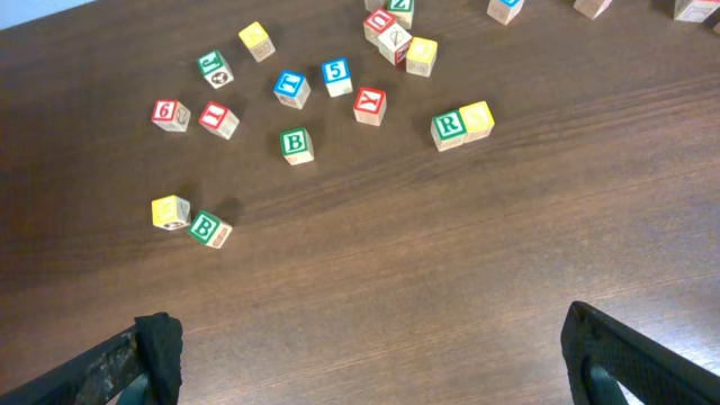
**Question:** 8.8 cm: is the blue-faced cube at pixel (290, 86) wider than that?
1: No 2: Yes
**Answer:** 1

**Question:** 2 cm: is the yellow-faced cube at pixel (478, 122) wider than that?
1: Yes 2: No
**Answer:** 1

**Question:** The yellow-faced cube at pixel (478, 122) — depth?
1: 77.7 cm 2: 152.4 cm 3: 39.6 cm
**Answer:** 3

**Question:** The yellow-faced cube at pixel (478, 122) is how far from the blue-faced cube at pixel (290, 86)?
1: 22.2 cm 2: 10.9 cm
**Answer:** 1

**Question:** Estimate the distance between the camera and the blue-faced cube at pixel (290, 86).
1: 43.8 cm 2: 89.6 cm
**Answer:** 1

